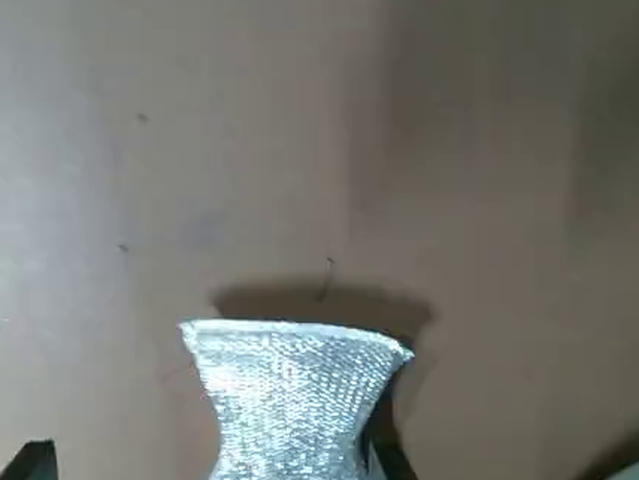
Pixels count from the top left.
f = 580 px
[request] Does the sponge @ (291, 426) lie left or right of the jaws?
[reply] right
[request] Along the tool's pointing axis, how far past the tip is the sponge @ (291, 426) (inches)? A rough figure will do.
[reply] 4
